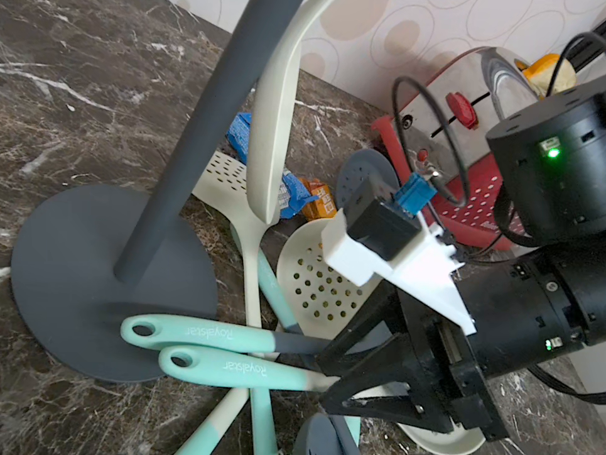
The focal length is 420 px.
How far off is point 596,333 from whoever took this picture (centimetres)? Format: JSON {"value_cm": 23.9}
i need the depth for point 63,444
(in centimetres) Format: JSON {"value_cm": 21.0}
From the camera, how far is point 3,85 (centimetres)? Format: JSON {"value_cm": 29.5}
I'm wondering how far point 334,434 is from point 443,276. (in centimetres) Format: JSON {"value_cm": 13.9}
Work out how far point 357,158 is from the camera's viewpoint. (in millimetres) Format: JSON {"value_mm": 505}
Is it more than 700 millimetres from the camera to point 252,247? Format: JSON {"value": false}
